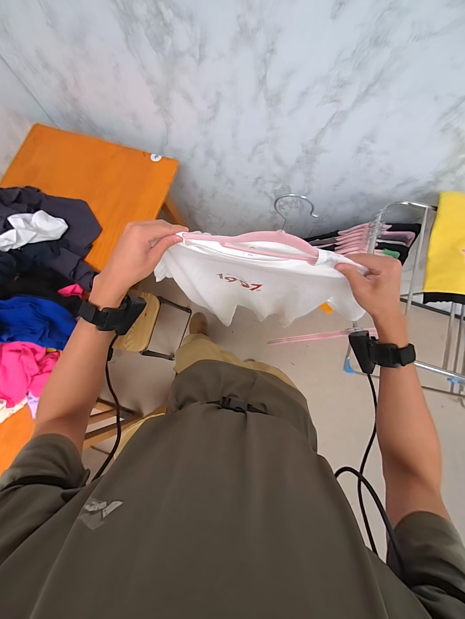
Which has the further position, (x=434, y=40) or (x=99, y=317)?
(x=434, y=40)

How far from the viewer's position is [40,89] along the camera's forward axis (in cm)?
79.1

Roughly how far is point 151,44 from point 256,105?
0.287 m

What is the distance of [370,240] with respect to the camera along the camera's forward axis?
65.2 cm

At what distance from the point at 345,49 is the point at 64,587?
0.850 m

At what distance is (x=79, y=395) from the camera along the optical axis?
0.339 meters

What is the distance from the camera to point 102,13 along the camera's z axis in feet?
1.774

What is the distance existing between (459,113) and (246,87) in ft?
1.624

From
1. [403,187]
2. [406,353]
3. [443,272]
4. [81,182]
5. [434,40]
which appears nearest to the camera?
[406,353]

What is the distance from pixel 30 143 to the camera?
84.4 cm

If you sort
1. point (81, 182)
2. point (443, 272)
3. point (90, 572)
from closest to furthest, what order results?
point (90, 572)
point (443, 272)
point (81, 182)

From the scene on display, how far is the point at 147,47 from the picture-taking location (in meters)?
0.576

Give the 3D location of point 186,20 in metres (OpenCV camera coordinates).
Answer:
(-0.101, -0.637, 0.509)

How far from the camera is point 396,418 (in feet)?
1.123

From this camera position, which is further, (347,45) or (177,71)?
(177,71)

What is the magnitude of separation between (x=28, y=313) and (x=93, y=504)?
1.973ft

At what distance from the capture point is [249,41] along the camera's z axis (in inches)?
20.00

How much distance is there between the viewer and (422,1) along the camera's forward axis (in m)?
0.393

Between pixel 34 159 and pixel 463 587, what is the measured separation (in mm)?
1346

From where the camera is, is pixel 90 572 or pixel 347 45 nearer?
pixel 90 572

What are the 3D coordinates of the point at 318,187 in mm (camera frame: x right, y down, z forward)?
(327, -462, 877)

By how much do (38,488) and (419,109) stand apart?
36.75 inches

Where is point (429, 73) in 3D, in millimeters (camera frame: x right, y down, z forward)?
(401, -480, 469)
